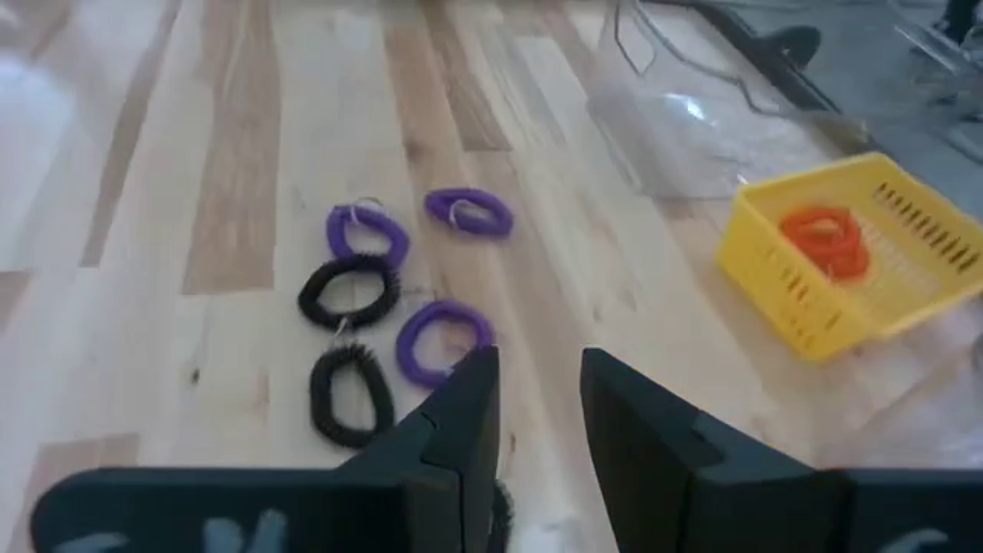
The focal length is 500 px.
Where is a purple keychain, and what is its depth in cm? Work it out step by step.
Location: (441, 201)
Opposite edges: (427, 195), (512, 224)
Span in the image = sqrt((512 - 427)**2 + (224 - 195)**2) = 90 px
True span ~ 5.9 cm
Distance = focal length * true span / span in the image = 500 * 5.9 / 90 = 32.8 cm
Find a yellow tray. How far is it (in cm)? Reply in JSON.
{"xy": [923, 238], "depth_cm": 33.9}
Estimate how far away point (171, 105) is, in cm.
36.2
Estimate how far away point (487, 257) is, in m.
0.32
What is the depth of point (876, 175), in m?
0.35
